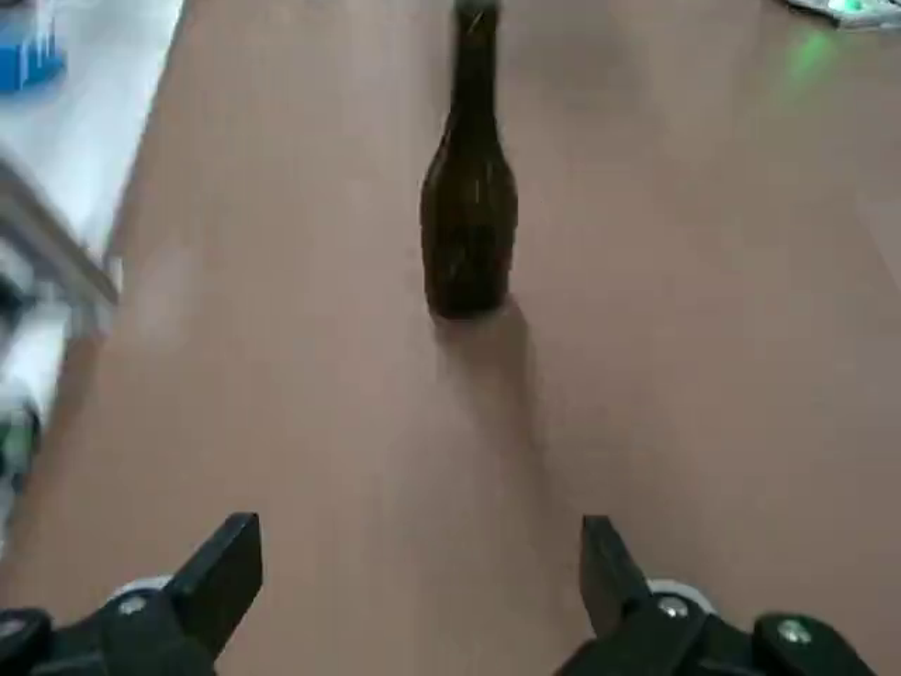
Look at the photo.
Q1. how to center the jaws on the drink at [468, 207]? left or right, up or down, how much
A1. right by 1.5 centimeters, then up by 12.5 centimeters

